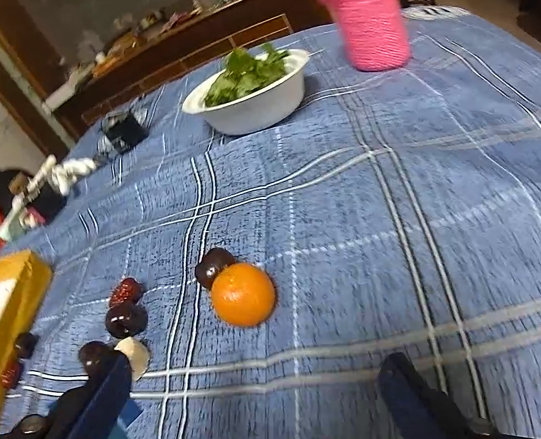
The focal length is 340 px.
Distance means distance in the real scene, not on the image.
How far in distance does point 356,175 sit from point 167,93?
500mm

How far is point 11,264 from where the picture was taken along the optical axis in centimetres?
34.5

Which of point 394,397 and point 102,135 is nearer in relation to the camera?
point 394,397

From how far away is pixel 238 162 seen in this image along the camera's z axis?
0.31m

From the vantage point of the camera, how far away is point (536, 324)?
4.78 inches

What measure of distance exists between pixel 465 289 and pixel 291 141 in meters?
0.20

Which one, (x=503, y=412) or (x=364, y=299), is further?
(x=364, y=299)

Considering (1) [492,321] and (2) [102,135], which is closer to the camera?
(1) [492,321]

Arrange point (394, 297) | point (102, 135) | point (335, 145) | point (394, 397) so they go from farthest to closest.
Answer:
point (102, 135)
point (335, 145)
point (394, 297)
point (394, 397)

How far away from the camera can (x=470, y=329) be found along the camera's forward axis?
0.14 m

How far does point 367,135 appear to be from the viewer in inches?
10.79

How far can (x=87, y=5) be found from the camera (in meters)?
1.11

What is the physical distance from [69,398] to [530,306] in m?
0.20

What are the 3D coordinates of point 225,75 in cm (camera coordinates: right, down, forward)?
(-5.1, -17.1, 37.1)

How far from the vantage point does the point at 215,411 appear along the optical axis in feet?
0.52

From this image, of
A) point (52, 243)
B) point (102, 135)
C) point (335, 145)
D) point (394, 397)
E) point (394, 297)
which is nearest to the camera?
point (394, 397)

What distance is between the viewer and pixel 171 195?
328 millimetres

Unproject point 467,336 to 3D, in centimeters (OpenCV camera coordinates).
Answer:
(9.6, 5.3, 13.6)

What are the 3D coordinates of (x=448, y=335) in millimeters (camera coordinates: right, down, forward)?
(88, 53, 141)

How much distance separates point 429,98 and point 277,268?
21.5 centimetres

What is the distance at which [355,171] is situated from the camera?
0.812 ft

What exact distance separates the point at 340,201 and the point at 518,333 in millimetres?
148

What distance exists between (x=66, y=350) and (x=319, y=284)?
0.719ft
